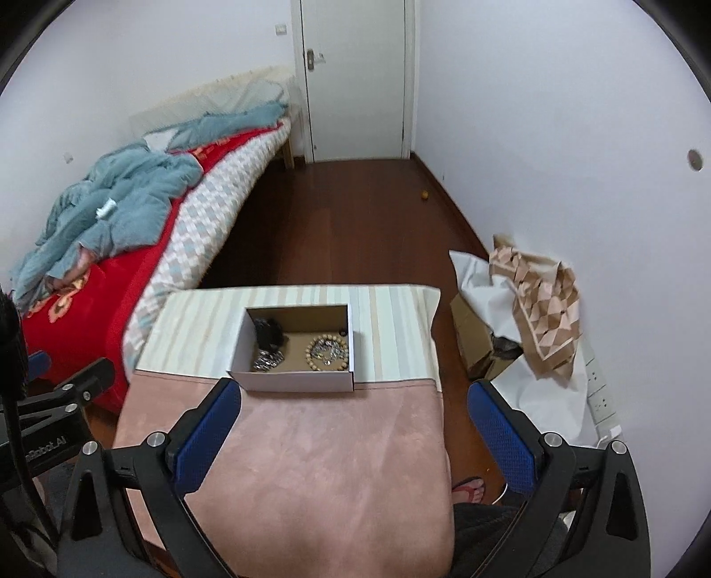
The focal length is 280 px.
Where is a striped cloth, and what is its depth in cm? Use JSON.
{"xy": [193, 336], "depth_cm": 47.4}
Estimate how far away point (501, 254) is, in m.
0.85
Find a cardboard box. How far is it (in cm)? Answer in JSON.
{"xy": [302, 323], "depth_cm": 45.8}
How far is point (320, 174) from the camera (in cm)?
197.3
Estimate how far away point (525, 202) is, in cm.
81.7
